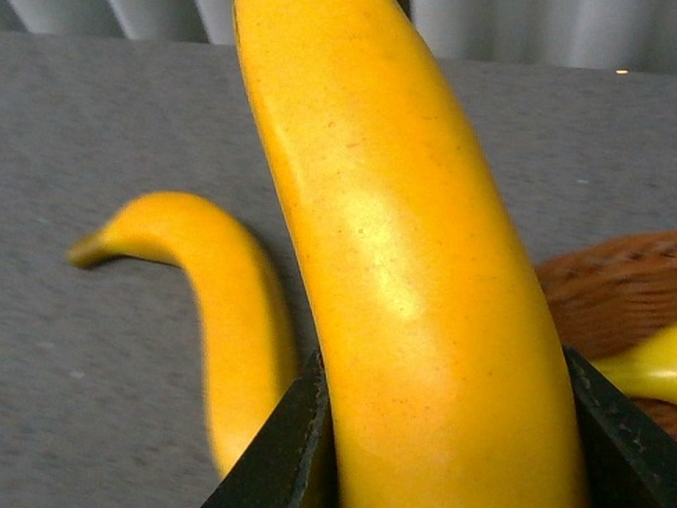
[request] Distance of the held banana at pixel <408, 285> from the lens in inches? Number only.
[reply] 3
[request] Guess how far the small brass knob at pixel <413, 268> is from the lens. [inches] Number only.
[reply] no small brass knob in this image
